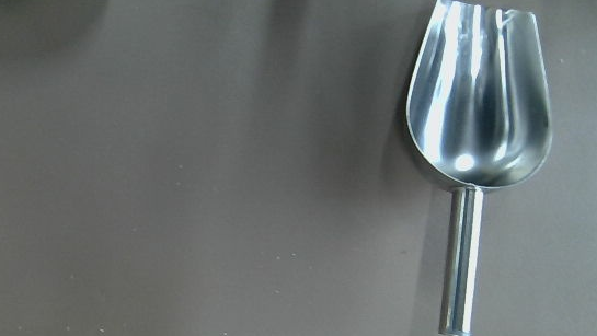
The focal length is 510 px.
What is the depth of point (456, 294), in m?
0.311
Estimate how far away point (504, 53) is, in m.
0.345
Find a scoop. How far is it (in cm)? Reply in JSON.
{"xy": [479, 114], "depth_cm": 34.5}
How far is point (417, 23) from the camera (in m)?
0.366
